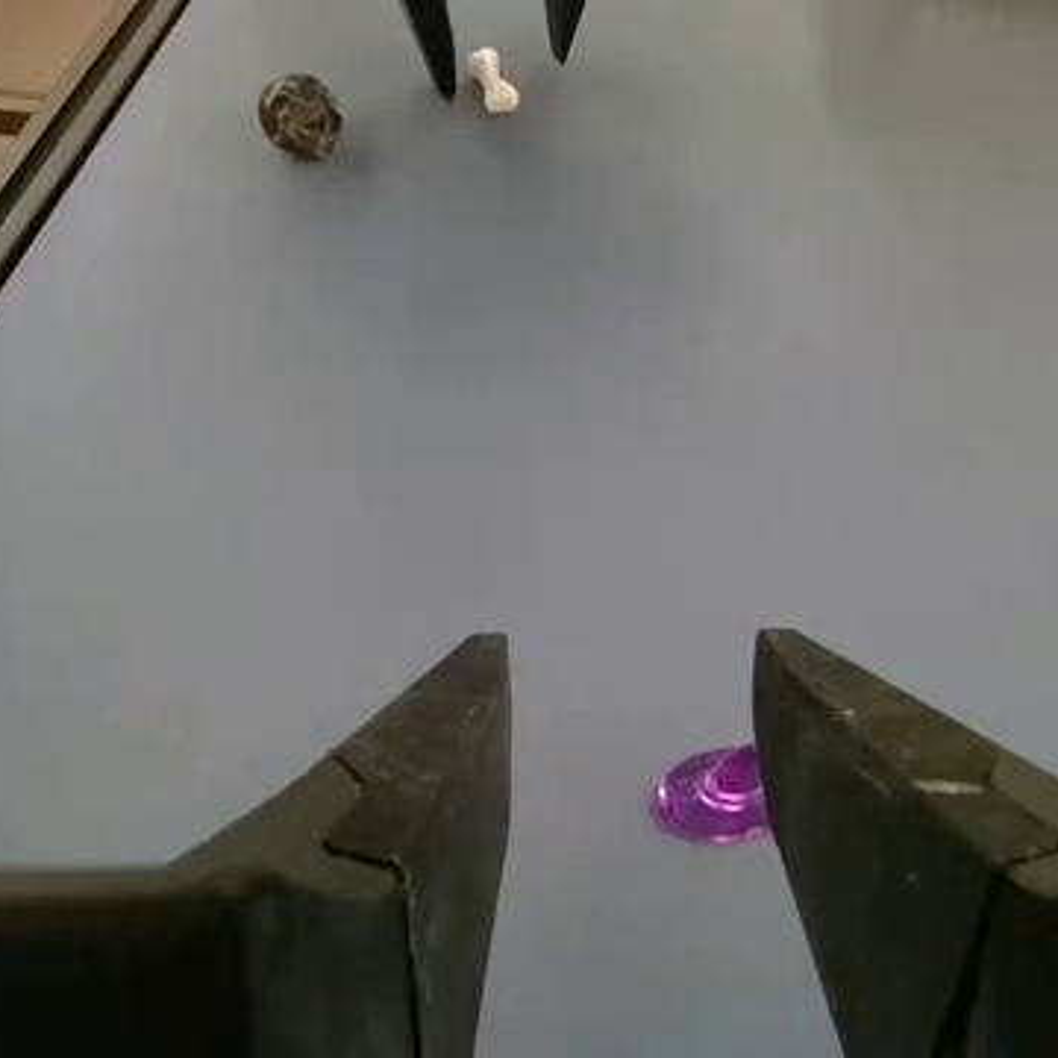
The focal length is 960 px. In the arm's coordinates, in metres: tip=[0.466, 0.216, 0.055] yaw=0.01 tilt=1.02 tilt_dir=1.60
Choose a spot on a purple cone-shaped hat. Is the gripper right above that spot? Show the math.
Purple cone-shaped hat: pixel (715, 794)
Going straight down, the gripper lands at: (616, 835)
Error right in the image ≈ 0.016 m
Error up in the image ≈ 0.006 m
Image right, in the arm's axes = (cos(yaw), sin(yaw)) = (cos(0.01), sin(0.01)) = (1.000, 0.010)
Image up, in the arm's axes = (-sin(yaw), cos(yaw)) = (-0.010, 1.000)
Move = error right × image right + error up × image up = 0.016 × (1.000, 0.010) + 0.006 × (-0.010, 1.000) = (0.016, 0.006) m
New position = tip + move = (0.466, 0.216) + (0.016, 0.006) = (0.482, 0.222) m
Distance to move = √(0.016² + 0.006²) = 0.017 m
Lined up (within 0.02 m)? 0.017 < 0.02, so yes
